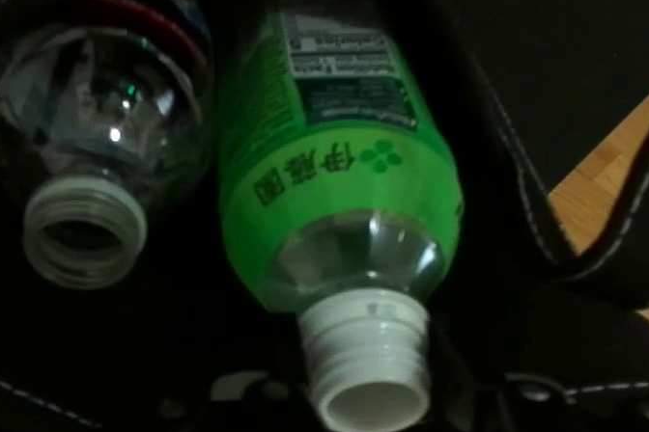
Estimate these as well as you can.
Operator: Determine whether the bottle located at 98,83 is narrower than 4 cm. (yes/no)
Robot: No
